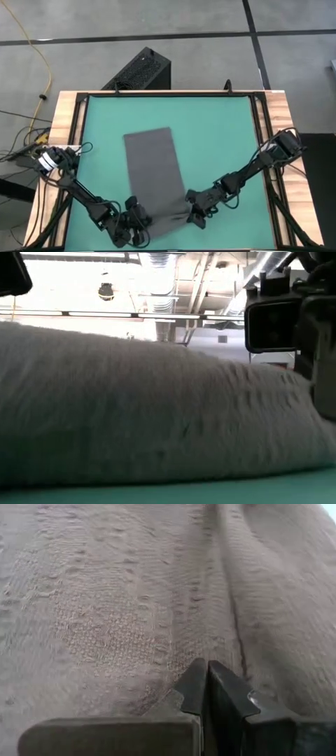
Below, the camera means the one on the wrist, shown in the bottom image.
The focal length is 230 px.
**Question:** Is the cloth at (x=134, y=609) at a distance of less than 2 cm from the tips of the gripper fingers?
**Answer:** no

